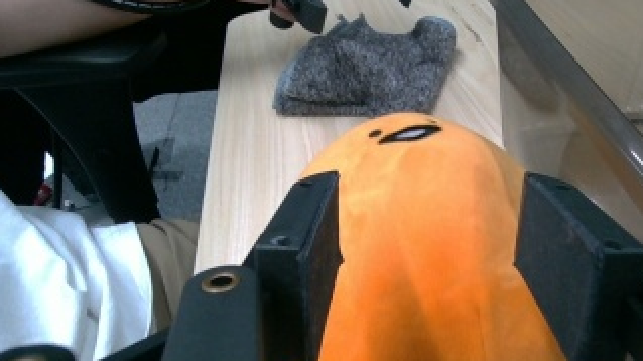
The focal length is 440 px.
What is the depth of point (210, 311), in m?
0.059
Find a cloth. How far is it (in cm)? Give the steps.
Pixel: (363, 71)
Edges: (289, 66), (448, 66)
Apparent size = 448 − 289 = 159 px
True size ≈ 13.8 cm
Depth = focal length × true size / apparent size = 440 × 13.8 / 159 = 38.2 cm
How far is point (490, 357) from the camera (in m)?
0.129
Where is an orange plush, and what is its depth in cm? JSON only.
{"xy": [438, 345], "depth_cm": 12.7}
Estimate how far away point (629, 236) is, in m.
0.072
